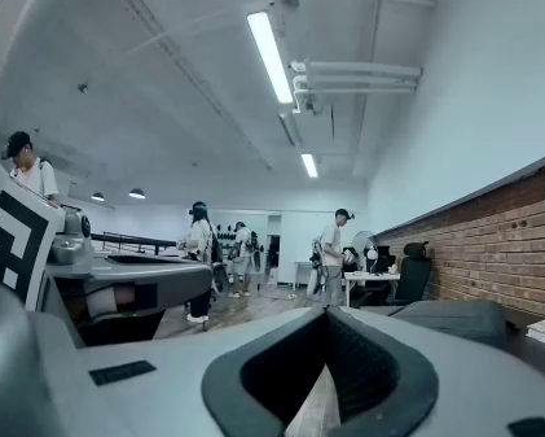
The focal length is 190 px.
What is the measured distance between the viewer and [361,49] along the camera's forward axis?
1.596 m

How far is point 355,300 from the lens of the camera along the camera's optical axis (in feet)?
7.337

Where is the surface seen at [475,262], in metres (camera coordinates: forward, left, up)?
(0.806, -1.263, -0.311)

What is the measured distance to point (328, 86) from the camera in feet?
5.827

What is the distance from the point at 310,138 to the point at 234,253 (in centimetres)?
267.1

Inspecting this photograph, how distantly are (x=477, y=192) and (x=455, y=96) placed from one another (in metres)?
0.691

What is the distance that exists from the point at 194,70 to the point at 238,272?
11.772 feet

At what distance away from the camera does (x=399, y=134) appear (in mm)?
2048

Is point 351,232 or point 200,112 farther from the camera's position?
point 351,232

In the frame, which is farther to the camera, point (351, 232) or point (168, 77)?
point (351, 232)

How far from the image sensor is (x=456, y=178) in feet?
2.935

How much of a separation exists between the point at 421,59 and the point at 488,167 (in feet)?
4.723

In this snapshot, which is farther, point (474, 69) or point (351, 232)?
point (351, 232)

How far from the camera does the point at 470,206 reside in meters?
0.877

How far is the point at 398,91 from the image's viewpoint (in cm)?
148.4

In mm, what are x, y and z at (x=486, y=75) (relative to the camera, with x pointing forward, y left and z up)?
(467, -1036, 758)

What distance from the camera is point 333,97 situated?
2420mm

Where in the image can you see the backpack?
[457,320]
